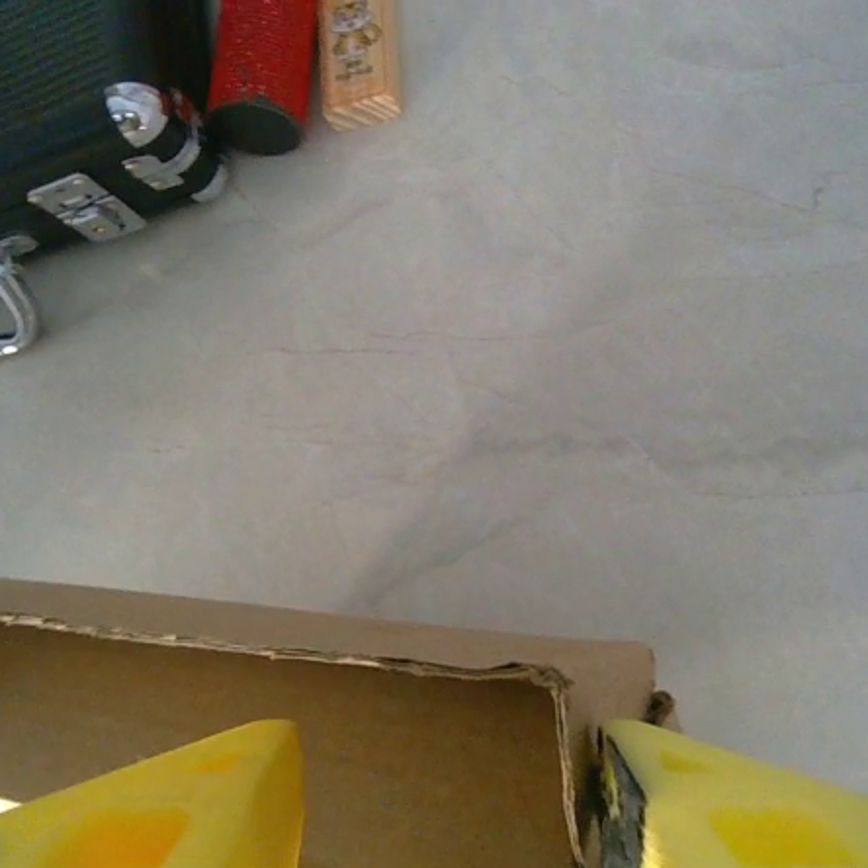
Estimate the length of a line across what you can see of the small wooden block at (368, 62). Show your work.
True size ≈ 3.2 cm
Edges: (318, 66), (396, 61)
Size in the image = √((396 − 318)² + (66 − 61)²) = 78 px
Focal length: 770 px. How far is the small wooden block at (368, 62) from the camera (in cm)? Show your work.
Depth = focal length × true size ÷ size in the image = 770 × 3.2 ÷ 78 = 31.6 cm
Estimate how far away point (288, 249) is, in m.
0.317
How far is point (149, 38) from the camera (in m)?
0.281
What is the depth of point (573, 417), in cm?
27.1
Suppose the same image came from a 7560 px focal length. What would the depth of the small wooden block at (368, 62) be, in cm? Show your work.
Depth = focal length × true size ÷ size in the image = 7560 × 3.2 ÷ 78 = 310.2 cm
